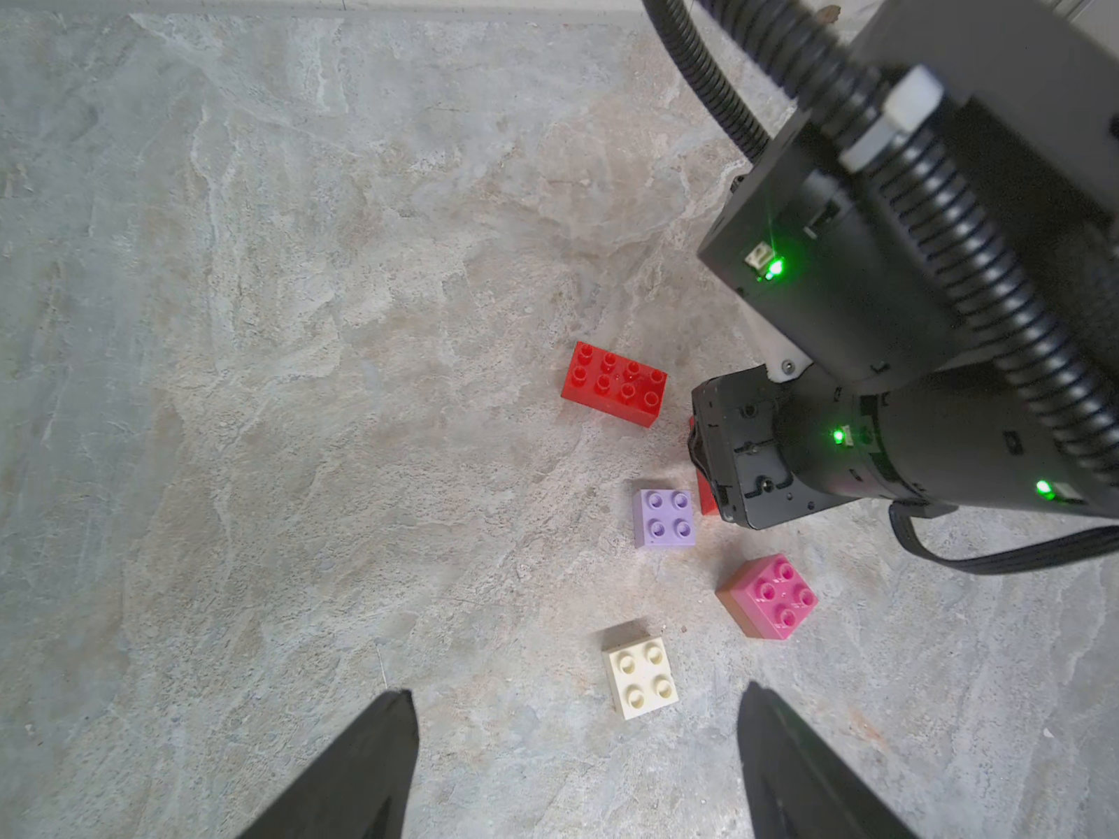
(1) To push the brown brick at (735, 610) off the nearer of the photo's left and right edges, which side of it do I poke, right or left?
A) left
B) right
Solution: A
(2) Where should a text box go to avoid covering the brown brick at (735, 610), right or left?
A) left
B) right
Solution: A
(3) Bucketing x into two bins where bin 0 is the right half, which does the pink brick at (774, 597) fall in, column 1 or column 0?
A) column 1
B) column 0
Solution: B
